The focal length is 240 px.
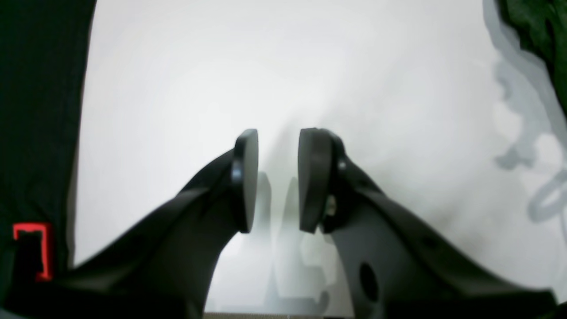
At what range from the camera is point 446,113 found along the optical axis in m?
0.175

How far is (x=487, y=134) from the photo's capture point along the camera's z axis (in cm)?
17.3

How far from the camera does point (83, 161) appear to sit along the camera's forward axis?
180 mm

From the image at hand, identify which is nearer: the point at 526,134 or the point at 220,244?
the point at 220,244

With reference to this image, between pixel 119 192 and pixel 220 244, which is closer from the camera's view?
pixel 220 244

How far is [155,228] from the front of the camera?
0.203 ft

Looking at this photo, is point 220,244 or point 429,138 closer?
point 220,244

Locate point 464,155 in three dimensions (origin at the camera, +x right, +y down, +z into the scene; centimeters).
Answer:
(12.8, -0.5, 17.3)

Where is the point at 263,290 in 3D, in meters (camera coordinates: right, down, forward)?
(-0.018, 0.094, 0.175)

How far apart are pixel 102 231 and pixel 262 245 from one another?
0.398 ft

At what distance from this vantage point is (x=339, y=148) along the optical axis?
0.093 meters

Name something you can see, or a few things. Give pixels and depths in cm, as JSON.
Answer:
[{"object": "T-shirt", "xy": [540, 26], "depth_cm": 16.2}]

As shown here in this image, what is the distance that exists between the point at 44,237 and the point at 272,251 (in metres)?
0.160

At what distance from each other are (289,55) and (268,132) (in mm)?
60

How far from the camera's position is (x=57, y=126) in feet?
0.589

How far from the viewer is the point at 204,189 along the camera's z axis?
8.0 centimetres

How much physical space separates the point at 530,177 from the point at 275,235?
0.189 meters

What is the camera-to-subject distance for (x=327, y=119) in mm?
177
